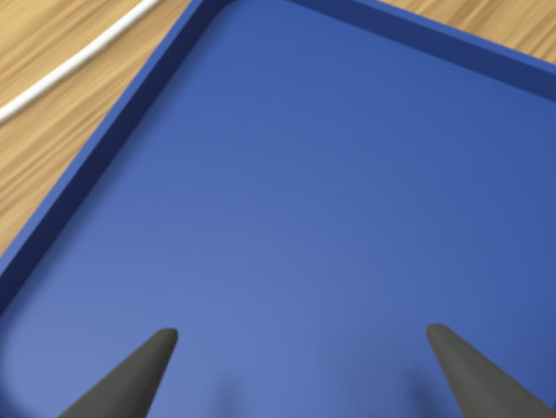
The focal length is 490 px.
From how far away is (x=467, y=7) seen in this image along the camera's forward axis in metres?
0.268

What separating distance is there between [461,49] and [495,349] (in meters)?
0.144

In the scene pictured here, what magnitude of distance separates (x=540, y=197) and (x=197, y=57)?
0.186 meters

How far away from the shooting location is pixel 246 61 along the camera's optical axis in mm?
261

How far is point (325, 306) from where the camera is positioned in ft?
0.688

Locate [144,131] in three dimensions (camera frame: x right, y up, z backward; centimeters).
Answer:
(-6.8, 3.9, -25.0)

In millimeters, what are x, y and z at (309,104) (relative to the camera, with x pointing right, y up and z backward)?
(16, 53, -249)

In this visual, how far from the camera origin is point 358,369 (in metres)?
0.199

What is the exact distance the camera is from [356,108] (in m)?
0.246

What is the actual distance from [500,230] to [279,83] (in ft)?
0.428

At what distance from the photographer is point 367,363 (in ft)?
0.655

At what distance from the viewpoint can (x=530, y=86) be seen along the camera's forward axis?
23.8 centimetres

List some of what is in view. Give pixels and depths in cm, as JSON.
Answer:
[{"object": "tray", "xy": [317, 262], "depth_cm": 21.7}]

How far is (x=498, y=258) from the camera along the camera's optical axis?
0.212 metres
